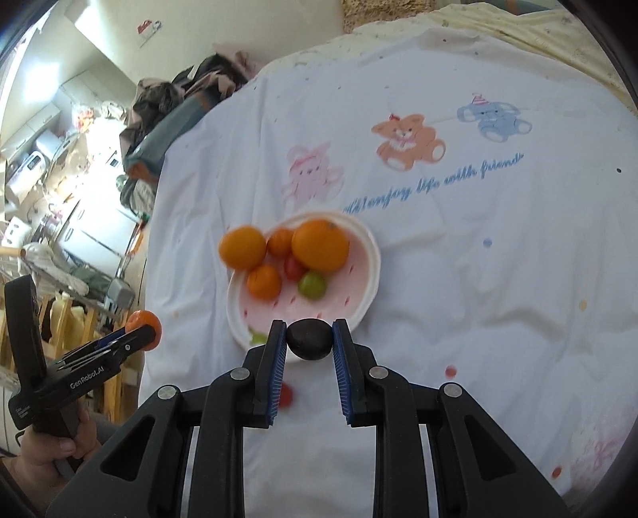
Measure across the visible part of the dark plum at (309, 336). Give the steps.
True size ≈ 2.1 cm
Edges: (309, 318), (309, 360)
Size in the image = 360 - 318 = 42 px
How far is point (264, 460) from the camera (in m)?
0.19
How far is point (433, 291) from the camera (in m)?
0.21
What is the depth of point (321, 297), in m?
0.28
